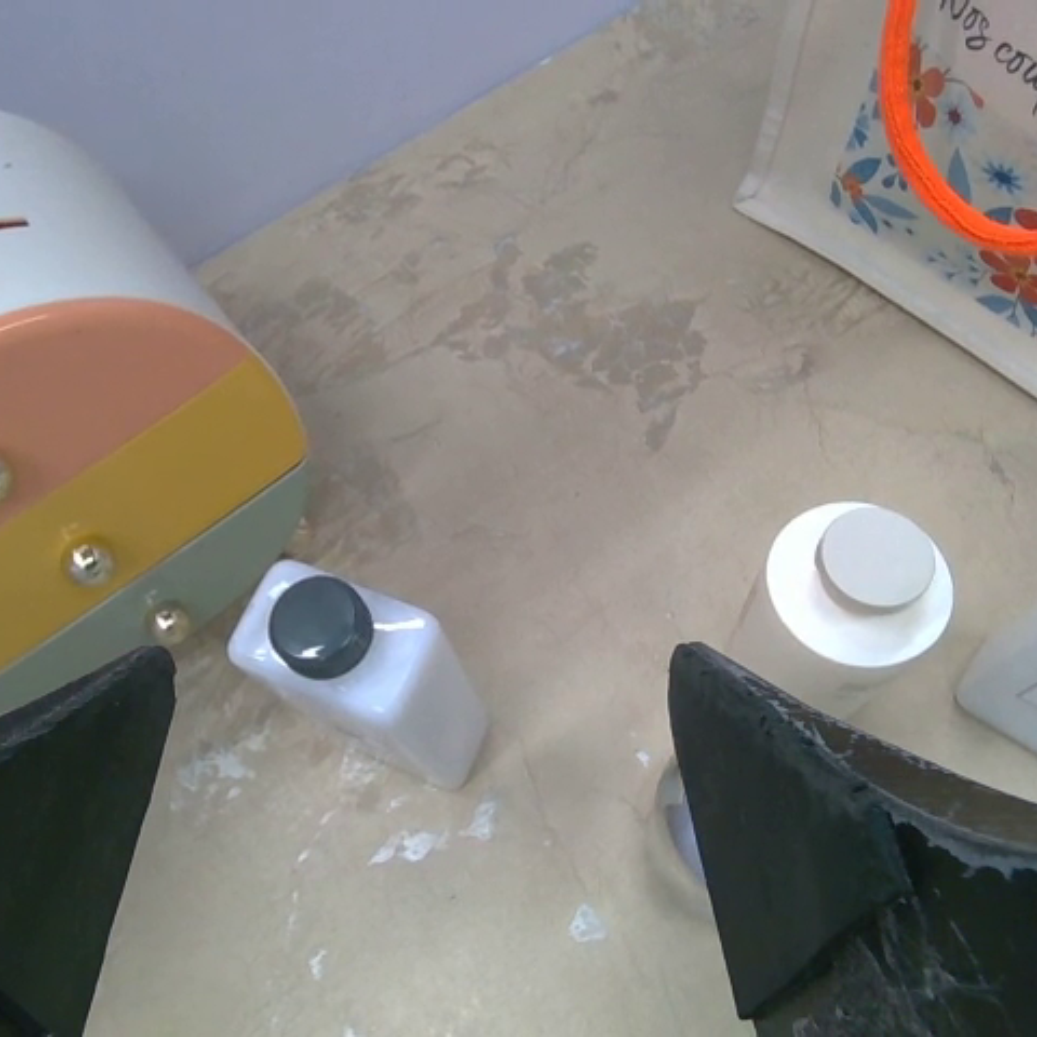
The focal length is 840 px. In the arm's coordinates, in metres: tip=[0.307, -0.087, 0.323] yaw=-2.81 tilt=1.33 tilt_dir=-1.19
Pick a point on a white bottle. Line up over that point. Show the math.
White bottle: at (355, 657)
Spot straight below the gripper: (544, 867)
Error right in the picture ≈ -0.052 m
Error up in the picture ≈ 0.052 m
Picture right, in the arm's axes = (cos(yaw), sin(yaw)) = (cos(-2.81), sin(-2.81)) = (-0.946, -0.326)
Picture up, in the arm's axes = (-sin(yaw), cos(yaw)) = (0.326, -0.946)
Move = error right * picture right + error up * picture up = -0.052 * (-0.946, -0.326) + 0.052 * (0.326, -0.946) = (0.066, -0.032) m
New position = tip + move = (0.307, -0.087) + (0.066, -0.032) = (0.373, -0.119) m
Length of the move = sqrt(0.066^2 + (-0.032)^2) = 0.073 m
Lined up before moving (within 0.02 m)? 0.073 >= 0.02, so no
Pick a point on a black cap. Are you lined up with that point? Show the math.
Black cap: at (320, 616)
Spot straight below the gripper: (544, 867)
Error right in the picture ≈ -0.062 m
Error up in the picture ≈ 0.064 m
Picture right, in the arm's axes = (cos(yaw), sin(yaw)) = (cos(-2.81), sin(-2.81)) = (-0.946, -0.326)
Picture up, in the arm's axes = (-sin(yaw), cos(yaw)) = (0.326, -0.946)
Move = error right * picture right + error up * picture up = -0.062 * (-0.946, -0.326) + 0.064 * (0.326, -0.946) = (0.080, -0.040) m
New position = tip + move = (0.307, -0.087) + (0.080, -0.040) = (0.387, -0.127) m
Length of the move = sqrt(0.080^2 + (-0.040)^2) = 0.089 m
Lined up (within 0.02 m)? 0.089 >= 0.02, so no
